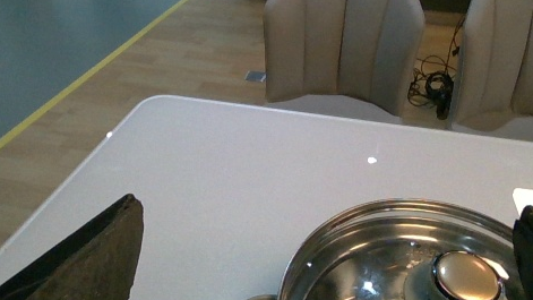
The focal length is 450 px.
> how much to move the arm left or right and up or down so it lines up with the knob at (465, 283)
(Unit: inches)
right: 4.0 inches and down: 6.1 inches
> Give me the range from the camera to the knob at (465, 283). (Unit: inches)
10.9 inches
